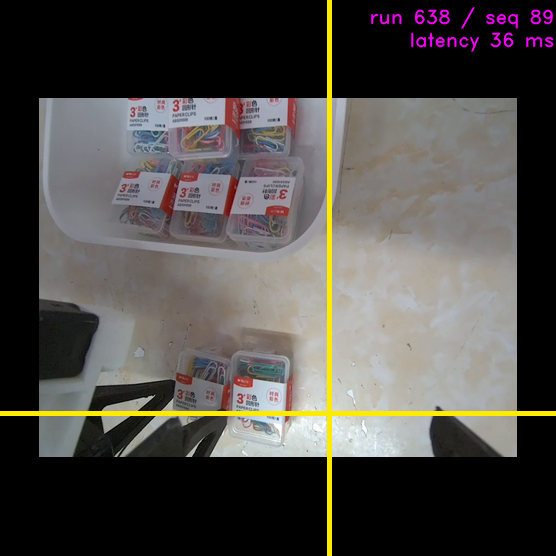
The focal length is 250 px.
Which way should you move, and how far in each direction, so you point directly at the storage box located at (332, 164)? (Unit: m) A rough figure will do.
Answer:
0.01 meters to the right, 0.08 meters up
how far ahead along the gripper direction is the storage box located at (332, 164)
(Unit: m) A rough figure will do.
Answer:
0.11 meters
